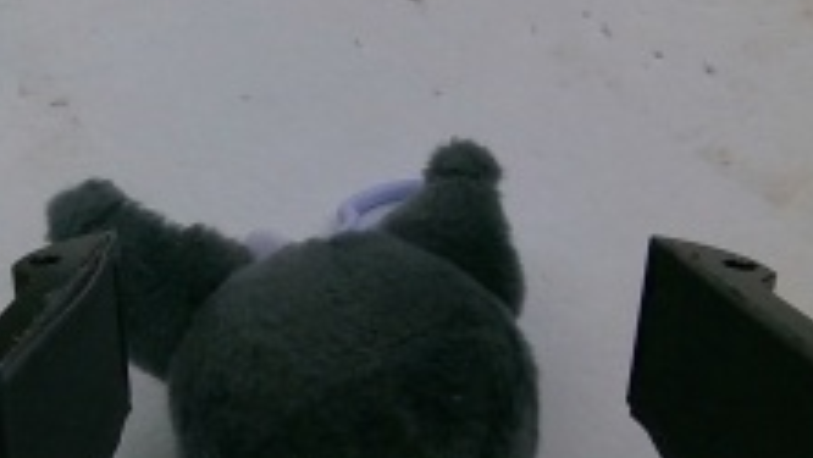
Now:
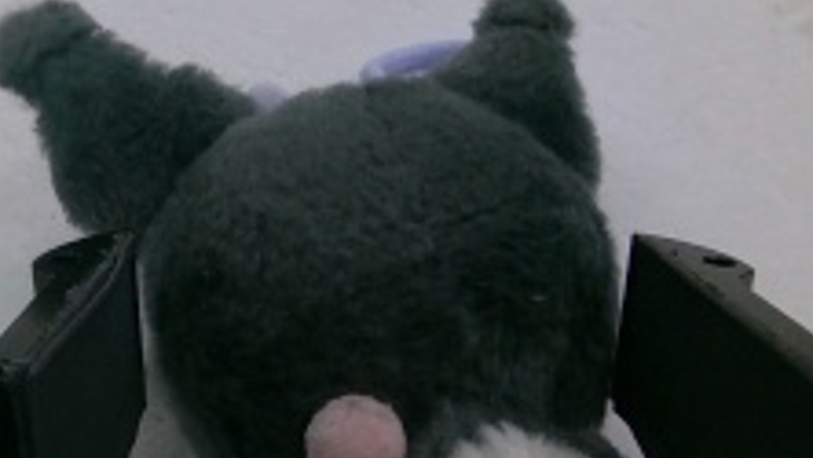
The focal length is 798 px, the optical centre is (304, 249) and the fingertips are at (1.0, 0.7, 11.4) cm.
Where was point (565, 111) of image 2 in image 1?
[493, 244]
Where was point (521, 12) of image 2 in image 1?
[458, 164]
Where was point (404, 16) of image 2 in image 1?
[373, 158]
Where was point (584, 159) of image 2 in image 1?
[508, 281]
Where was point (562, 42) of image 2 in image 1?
[491, 186]
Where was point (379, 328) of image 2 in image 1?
[343, 426]
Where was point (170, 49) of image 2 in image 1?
[182, 197]
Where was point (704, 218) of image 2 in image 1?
[625, 316]
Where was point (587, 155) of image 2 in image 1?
[511, 278]
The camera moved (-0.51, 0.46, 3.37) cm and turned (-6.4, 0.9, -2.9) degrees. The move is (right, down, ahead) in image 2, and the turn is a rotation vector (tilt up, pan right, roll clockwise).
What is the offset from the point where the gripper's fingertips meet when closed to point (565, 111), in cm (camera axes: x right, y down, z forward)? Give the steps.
Match in image 1: (493, 244)
Lens distortion: small
Without the rotation = (493, 244) rotated by (6.4, -0.9, 2.9) degrees = (483, 164)
Parallax in x = 483 - 565 = -82 px
Pixels from centre = 483 - 304 = 179 px
Depth = (focal length * move right - pixels from centre * move ahead) / parallax = (798 * (-0.51) - 179 * 3.37) / (-82) = (-406.98 - 603.23) / (-82) = -1010.21 / (-82) = 12.3 cm
Right of the camera = (x - centre x) * depth / focal length = (565 - 304) * 12.3 / 798 = 4.0 cm
Down from the camera = (y - centre y) * depth / focal length = (111 - 249) * 12.3 / 798 = -2.1 cm
From the fingertips = (right, down, depth) - fingertips = (4.0, -2.1, 12.3) - (1.0, 0.7, 11.4) = (3.0, -2.8, 0.9) cm
Between the fingers? no
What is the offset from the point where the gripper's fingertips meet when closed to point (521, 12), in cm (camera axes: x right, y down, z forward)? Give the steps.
Match in image 1: (458, 164)
Lens distortion: small
Without the rotation = (458, 164) rotated by (6.4, -0.9, 2.9) degrees = (454, 81)
Parallax in y = 81 - 12 = 69 px
Pixels from centre = 81 - 249 = -168 px
Depth = (focal length * move down - pixels from centre * move ahead) / parallax = (798 * 0.46 - (-168) * 3.37) / 69 = (367.08 - (-566.16)) / 69 = 933.24 / 69 = 13.5 cm
Right of the camera = (x - centre x) * depth / focal length = (521 - 304) * 13.5 / 798 = 3.7 cm
Down from the camera = (y - centre y) * depth / focal length = (12 - 249) * 13.5 / 798 = -4.0 cm
From the fingertips = (right, down, depth) - fingertips = (3.7, -4.0, 13.5) - (1.0, 0.7, 11.4) = (2.7, -4.7, 2.1) cm
Between the fingers? no
